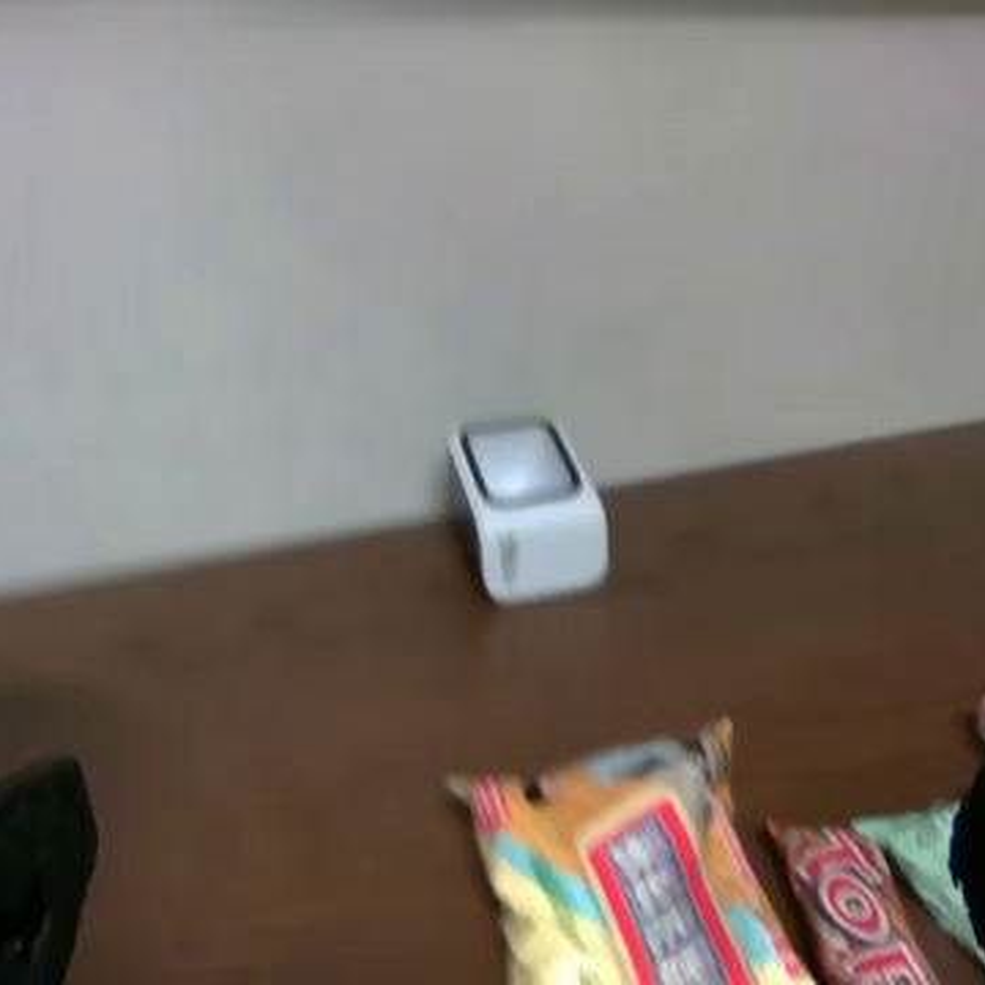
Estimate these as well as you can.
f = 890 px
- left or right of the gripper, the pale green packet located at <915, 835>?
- right
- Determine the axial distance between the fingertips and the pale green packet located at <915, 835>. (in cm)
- 21.2 cm
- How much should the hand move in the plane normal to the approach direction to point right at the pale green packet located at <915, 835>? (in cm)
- right: 17.5 cm, down: 23.3 cm
